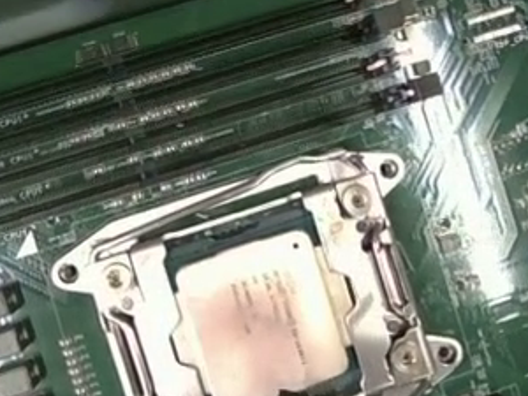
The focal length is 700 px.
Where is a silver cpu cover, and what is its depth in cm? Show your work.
Pixel: (256, 287)
Edge pixels: (117, 366), (402, 270)
Size in pixels = √((402 − 117)² + (366 − 270)²) = 301 px
Real size ≈ 8.3 cm
Depth = focal length × real size ÷ size in pixels = 700 × 8.3 ÷ 301 = 19.3 cm
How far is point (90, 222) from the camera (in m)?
0.193
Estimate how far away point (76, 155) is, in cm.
19.1
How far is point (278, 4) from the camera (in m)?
0.200
